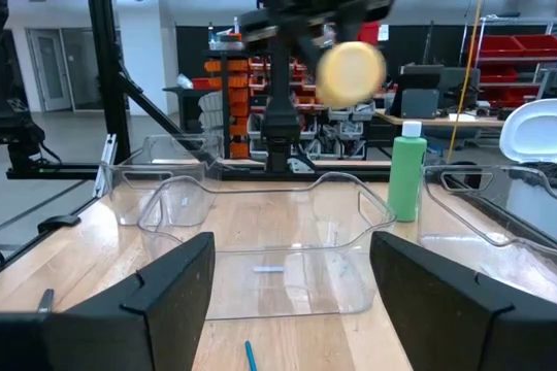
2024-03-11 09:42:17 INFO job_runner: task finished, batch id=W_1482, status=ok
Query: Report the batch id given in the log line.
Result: The batch id is W_1482.
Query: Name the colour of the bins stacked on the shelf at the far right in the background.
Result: The bins are red.
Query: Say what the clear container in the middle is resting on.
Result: A wooden tabletop.
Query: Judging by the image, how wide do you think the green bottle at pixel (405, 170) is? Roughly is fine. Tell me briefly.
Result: To grasp the green bottle at pixel (405, 170), the gripper must open about 5 cm.
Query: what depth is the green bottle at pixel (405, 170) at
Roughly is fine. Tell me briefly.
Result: The green bottle at pixel (405, 170) appears at a camera distance of 53 cm.
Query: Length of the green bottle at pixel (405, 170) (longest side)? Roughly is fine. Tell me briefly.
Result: The longest visible dimension of the green bottle at pixel (405, 170) is 16 cm.
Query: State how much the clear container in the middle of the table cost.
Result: Can't tell from the photo.
